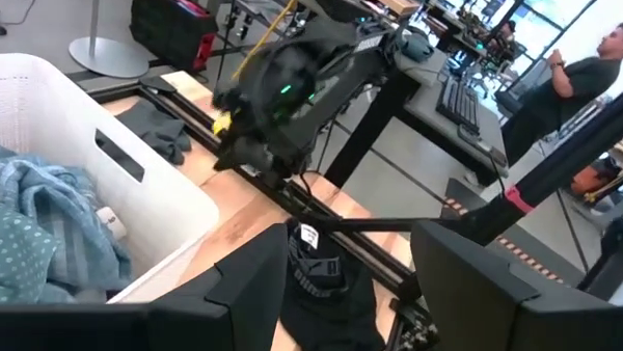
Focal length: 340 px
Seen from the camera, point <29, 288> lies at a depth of 25.7 cm.
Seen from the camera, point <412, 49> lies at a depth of 98.8 cm.
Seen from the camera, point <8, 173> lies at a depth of 29.9 cm.
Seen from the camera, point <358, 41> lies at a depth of 50.3 cm.
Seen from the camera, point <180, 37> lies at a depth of 208.0 cm.
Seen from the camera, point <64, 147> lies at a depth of 41.6 cm.
